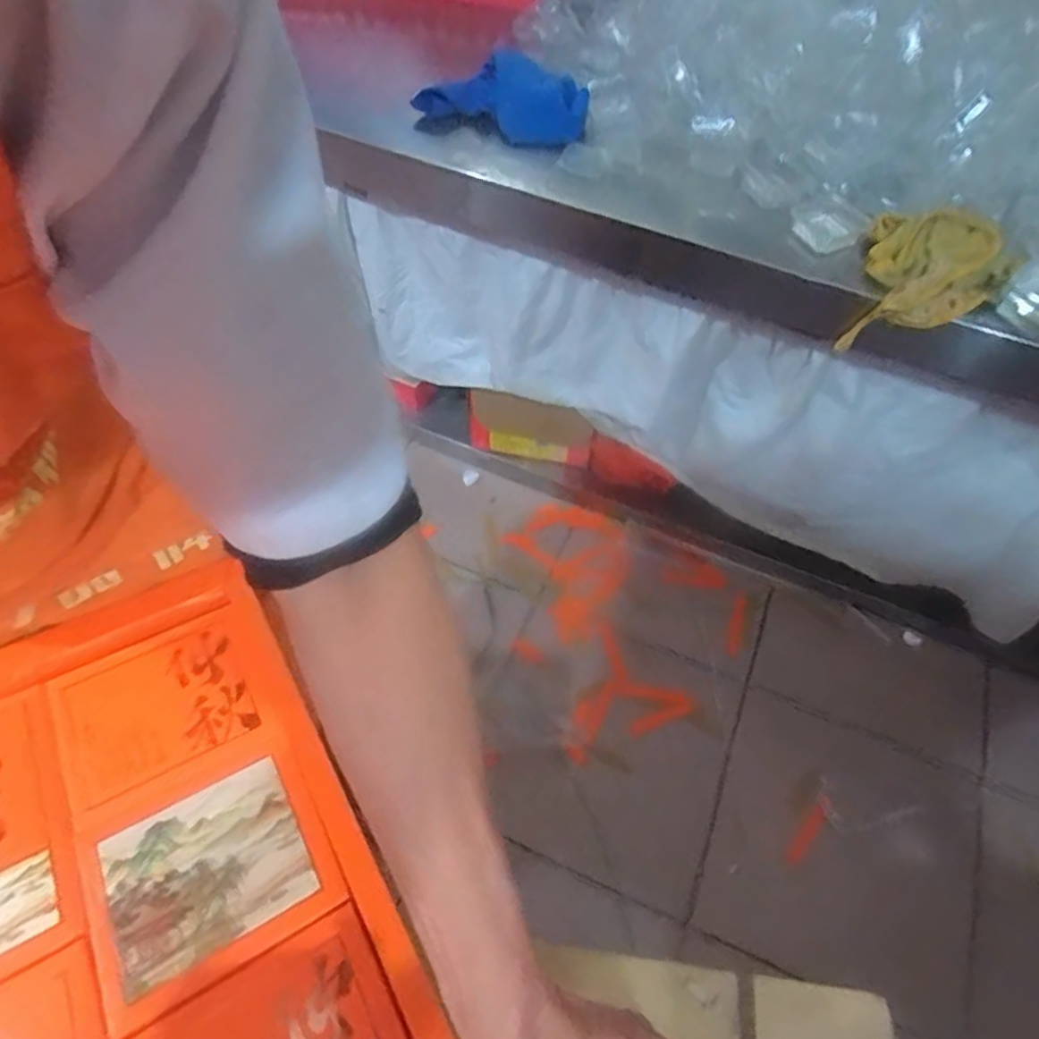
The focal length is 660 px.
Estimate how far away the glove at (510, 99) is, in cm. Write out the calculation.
Edges: (411, 99), (585, 128)
True size ~ 23.1 cm
Size in the image = sqrt((585 - 411)**2 + (128 - 99)**2) = 176 px
Distance = focal length * true size / size in the image = 660 * 23.1 / 176 = 86.6 cm
